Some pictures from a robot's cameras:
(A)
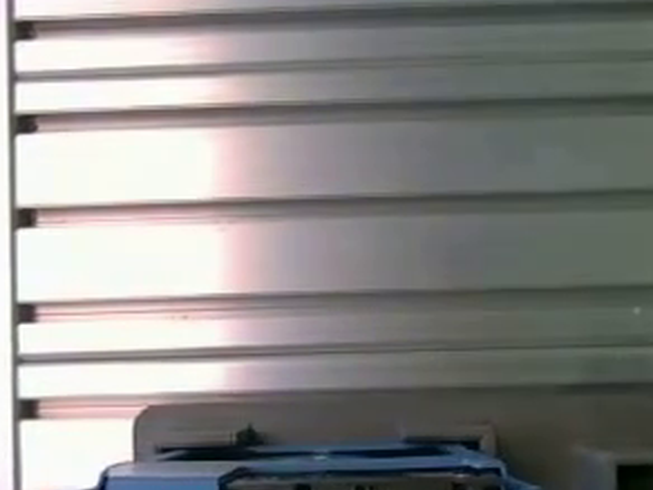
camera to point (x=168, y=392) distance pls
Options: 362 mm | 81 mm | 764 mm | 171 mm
362 mm
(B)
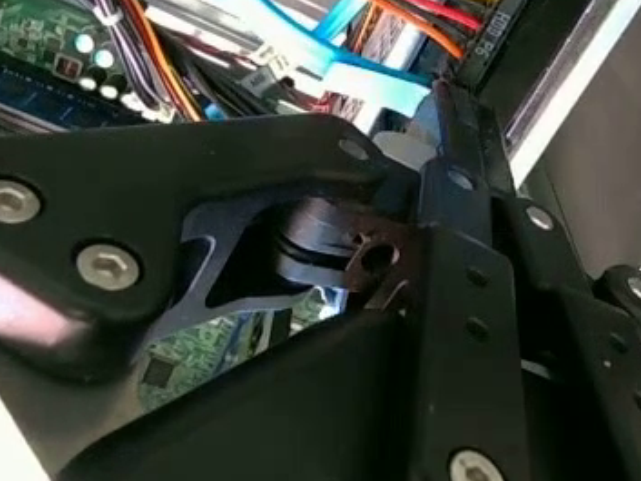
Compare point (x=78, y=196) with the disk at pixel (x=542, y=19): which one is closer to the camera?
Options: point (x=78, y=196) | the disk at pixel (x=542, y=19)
point (x=78, y=196)
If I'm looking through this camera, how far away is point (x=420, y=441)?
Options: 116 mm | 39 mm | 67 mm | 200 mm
67 mm
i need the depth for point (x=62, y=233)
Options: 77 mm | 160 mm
77 mm
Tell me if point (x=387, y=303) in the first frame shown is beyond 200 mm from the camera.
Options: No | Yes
Yes
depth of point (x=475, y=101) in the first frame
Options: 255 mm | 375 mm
375 mm
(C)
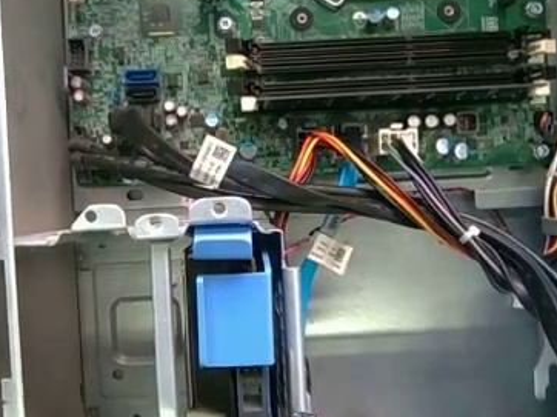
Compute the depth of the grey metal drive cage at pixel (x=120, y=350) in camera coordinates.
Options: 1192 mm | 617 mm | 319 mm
319 mm
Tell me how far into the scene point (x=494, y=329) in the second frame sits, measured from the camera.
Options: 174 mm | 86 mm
86 mm
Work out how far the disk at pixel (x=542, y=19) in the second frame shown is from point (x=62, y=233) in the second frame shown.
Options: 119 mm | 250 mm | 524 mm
119 mm
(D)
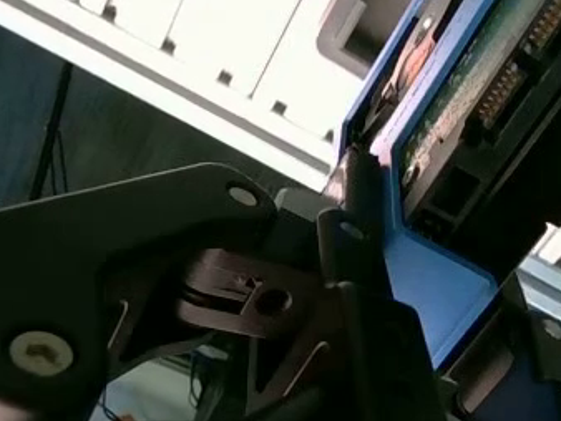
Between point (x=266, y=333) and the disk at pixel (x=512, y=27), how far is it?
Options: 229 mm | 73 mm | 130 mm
73 mm
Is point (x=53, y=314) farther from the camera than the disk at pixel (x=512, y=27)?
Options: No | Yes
No
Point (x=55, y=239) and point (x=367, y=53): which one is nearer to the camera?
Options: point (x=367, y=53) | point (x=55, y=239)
point (x=55, y=239)
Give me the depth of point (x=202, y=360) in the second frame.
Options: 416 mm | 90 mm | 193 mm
416 mm
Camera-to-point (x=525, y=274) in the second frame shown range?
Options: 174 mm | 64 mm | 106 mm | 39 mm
106 mm
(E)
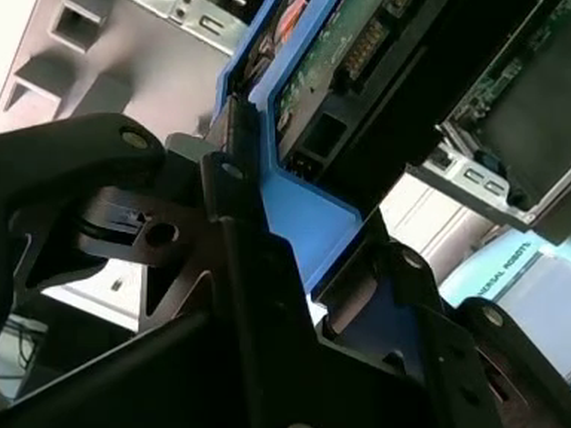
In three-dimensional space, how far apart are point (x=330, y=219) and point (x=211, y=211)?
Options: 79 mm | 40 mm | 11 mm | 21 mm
40 mm
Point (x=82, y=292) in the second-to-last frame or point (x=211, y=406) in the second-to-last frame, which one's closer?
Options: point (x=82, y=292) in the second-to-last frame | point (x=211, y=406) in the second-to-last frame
point (x=82, y=292) in the second-to-last frame
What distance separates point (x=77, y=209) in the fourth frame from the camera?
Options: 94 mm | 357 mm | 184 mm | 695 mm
94 mm
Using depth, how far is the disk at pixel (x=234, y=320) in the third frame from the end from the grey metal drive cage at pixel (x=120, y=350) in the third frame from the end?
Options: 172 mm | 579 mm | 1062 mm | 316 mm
172 mm
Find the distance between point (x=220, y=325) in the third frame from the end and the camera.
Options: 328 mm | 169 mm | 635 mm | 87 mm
169 mm
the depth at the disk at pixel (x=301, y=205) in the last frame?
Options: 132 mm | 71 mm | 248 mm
132 mm
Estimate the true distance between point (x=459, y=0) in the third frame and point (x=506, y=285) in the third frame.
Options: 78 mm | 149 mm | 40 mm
149 mm
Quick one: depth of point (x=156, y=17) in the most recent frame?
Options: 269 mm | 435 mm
435 mm
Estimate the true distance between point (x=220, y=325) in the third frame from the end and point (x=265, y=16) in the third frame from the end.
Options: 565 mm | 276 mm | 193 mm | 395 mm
193 mm
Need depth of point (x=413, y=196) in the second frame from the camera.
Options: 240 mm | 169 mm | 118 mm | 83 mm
118 mm
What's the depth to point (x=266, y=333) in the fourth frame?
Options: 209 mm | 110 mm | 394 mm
110 mm
